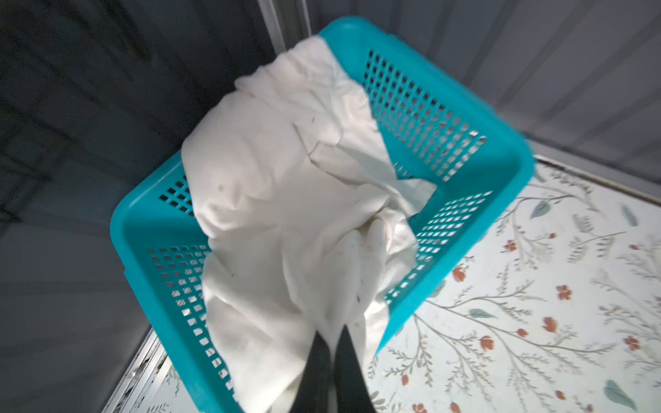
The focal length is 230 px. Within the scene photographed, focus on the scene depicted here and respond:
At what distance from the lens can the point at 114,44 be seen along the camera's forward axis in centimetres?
18.5

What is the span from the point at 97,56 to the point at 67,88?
0.102ft

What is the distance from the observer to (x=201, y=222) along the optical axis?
25.4cm

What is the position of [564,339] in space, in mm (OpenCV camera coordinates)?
(262, 139, 259)

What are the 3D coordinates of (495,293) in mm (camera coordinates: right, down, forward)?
(197, 97, 278)

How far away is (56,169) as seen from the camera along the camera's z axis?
183 mm

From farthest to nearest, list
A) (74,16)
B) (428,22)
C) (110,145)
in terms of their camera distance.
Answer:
(428,22) → (110,145) → (74,16)

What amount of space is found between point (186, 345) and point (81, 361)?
0.19 meters

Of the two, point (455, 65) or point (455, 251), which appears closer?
point (455, 251)

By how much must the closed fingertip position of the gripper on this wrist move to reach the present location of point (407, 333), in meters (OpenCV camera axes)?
(0.091, 0.090, 0.181)

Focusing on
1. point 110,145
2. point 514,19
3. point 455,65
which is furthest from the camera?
point 455,65

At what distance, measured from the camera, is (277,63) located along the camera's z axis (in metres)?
0.26

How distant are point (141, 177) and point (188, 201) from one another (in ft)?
0.16

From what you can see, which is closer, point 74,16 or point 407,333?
point 74,16

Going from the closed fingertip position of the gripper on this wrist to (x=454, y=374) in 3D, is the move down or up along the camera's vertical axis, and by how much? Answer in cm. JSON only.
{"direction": "down", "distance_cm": 12.5}

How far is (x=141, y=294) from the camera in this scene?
0.687ft

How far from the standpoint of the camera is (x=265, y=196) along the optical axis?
275mm

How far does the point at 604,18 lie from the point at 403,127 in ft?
0.61

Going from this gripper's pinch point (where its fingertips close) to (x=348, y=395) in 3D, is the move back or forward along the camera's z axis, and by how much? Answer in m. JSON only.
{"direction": "back", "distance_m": 0.032}

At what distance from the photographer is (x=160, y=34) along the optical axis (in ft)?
0.69

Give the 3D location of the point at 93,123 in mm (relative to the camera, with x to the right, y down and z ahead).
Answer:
(-197, -65, 192)

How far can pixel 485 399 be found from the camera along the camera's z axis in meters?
0.25

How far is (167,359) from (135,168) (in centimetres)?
22.5

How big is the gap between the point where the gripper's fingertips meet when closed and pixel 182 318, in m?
0.18

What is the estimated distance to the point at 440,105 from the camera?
0.821 feet

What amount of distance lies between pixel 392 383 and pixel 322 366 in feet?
0.82
